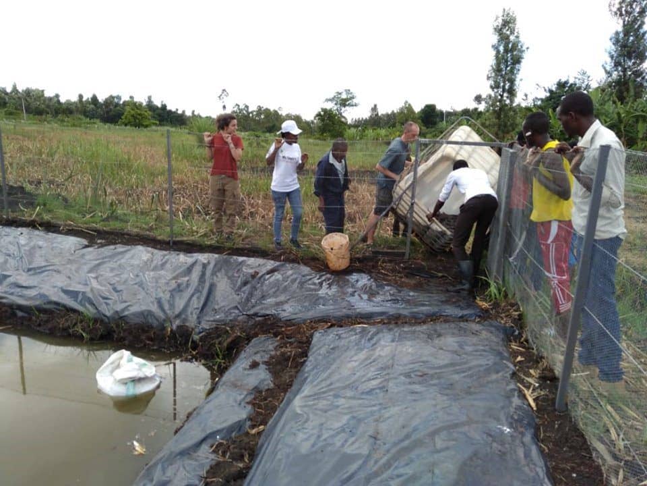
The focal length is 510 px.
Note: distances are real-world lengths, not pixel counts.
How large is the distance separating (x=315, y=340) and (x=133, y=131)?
8.58m

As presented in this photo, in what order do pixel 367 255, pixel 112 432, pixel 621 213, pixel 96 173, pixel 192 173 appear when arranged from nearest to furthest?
pixel 621 213 < pixel 112 432 < pixel 367 255 < pixel 96 173 < pixel 192 173

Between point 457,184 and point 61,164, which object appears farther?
point 61,164

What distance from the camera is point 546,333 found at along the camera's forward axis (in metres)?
3.37

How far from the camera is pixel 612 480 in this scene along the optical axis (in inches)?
88.9

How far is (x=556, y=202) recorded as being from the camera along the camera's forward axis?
11.5ft

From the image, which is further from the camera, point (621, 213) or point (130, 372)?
point (130, 372)

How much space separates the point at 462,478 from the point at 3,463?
2639mm

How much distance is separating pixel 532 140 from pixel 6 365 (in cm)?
464

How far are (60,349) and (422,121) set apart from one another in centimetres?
2581

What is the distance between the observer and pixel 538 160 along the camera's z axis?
361 centimetres

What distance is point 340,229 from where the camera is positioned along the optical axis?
6.01m

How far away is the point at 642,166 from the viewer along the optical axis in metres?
2.38

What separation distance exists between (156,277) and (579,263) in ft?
12.8

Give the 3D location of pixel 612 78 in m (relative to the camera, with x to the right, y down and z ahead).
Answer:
(11.79, -6.68, 20.66)

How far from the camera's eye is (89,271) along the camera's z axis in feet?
17.3

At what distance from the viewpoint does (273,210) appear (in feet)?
25.6

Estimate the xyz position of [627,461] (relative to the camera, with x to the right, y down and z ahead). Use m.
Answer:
(1.36, 0.97, 2.27)

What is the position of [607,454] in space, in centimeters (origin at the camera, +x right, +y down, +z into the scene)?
(133, 99, 238)

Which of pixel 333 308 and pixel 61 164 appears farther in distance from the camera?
pixel 61 164

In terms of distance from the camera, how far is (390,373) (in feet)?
10.4

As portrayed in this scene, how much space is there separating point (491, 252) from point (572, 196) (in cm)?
184

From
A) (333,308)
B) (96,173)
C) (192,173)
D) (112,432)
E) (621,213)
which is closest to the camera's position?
(621,213)
